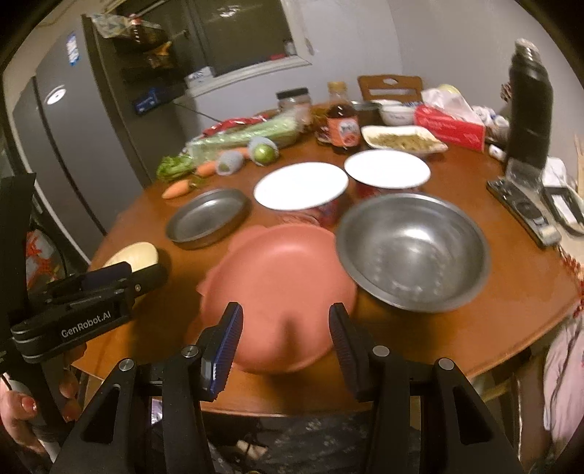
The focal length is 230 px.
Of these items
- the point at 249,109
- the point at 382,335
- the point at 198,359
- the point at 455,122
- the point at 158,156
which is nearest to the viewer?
the point at 198,359

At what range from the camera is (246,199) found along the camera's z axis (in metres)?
0.326

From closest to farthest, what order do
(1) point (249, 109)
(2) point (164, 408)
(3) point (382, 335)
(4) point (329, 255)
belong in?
(2) point (164, 408), (3) point (382, 335), (4) point (329, 255), (1) point (249, 109)

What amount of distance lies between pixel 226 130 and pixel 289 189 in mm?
376

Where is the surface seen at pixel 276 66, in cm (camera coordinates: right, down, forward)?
(-7.0, -111.0, 103.6)

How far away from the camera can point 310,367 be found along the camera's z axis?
156 millimetres

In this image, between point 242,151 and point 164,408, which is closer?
point 164,408

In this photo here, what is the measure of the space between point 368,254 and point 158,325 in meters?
0.238

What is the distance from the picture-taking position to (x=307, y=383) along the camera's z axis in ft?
0.483

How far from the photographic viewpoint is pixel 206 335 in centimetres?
8.9

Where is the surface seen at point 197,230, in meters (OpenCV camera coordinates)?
(-0.139, -0.028, 0.325)

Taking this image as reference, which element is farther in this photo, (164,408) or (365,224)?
(365,224)

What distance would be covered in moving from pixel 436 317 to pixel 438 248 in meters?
0.078

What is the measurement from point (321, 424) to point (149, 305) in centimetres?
27.3

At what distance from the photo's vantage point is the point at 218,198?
14.65 inches

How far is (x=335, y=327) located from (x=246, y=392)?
0.104 metres

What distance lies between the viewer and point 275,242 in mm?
237

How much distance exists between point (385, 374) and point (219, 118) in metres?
1.564

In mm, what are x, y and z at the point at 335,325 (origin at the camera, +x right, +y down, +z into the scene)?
(22, 36, 101)

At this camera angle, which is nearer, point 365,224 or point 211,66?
point 365,224

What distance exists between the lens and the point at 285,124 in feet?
1.502

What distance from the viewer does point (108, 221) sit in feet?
3.140

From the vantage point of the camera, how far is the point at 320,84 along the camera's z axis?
1.123 meters
